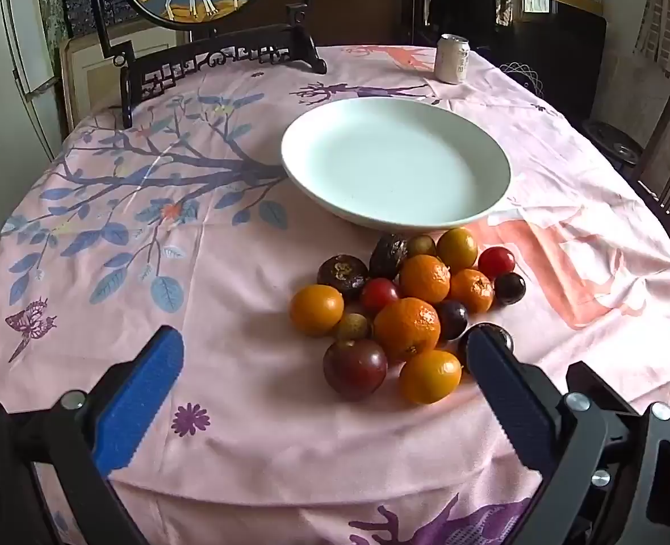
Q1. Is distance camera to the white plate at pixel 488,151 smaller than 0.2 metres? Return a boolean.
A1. False

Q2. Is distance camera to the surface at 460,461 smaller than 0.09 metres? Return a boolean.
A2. False

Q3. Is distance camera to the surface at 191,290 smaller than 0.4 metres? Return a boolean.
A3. True

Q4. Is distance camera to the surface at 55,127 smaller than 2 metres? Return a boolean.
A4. True

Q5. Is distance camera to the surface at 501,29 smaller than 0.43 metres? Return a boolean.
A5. False

